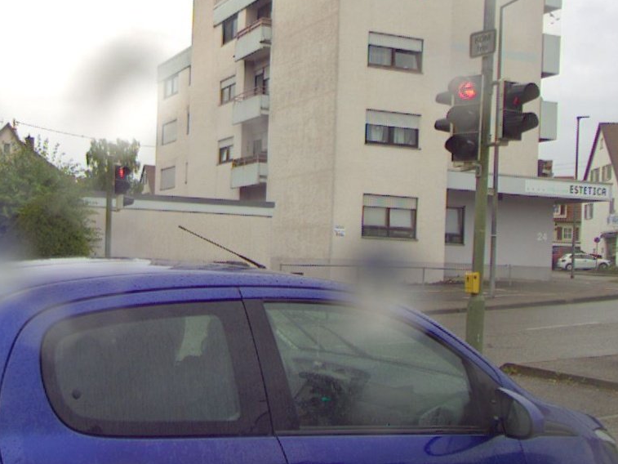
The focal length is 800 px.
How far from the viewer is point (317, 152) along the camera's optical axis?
30834 millimetres

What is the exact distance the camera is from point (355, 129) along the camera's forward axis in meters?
30.7

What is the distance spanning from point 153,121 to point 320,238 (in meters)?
24.3

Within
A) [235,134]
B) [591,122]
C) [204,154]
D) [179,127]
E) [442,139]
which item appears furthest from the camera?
[591,122]

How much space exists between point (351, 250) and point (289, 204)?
3357 millimetres

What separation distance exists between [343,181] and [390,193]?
2139mm

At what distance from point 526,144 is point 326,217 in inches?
456

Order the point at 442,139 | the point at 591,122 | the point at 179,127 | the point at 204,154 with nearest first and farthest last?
the point at 442,139 < the point at 204,154 < the point at 179,127 < the point at 591,122

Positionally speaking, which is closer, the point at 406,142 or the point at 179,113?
the point at 406,142

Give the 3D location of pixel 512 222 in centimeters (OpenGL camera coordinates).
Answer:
(834, 35, -3697)

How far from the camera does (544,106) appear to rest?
3802cm

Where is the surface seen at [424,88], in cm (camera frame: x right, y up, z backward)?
(419, 521, -3236)

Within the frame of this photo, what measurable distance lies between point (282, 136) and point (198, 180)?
817 cm

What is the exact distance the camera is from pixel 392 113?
3171cm

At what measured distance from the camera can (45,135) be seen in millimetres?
18160

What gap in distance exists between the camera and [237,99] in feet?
117

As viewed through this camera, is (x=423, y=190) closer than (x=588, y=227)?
Yes

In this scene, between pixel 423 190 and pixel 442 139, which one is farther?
pixel 423 190

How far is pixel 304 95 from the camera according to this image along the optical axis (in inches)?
1253

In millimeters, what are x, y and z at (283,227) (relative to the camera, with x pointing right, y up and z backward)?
(-1091, 172, -32696)

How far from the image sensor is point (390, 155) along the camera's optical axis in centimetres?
3155

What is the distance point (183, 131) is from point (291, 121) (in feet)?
52.9

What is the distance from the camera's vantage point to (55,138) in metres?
18.6
